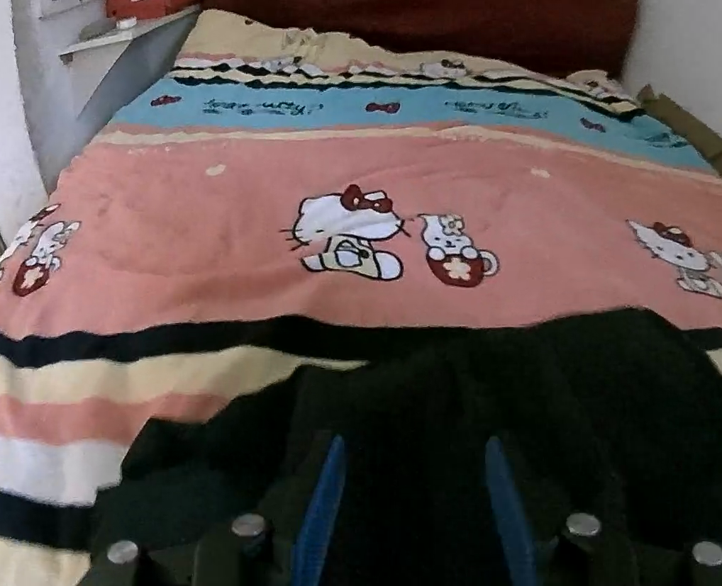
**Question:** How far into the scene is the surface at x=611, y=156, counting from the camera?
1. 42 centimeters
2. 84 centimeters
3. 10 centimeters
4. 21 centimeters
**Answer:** 2. 84 centimeters

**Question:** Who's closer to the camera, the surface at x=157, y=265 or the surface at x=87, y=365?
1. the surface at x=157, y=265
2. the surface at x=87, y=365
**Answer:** 2. the surface at x=87, y=365

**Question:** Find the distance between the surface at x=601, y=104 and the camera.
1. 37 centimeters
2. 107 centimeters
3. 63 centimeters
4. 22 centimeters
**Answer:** 2. 107 centimeters

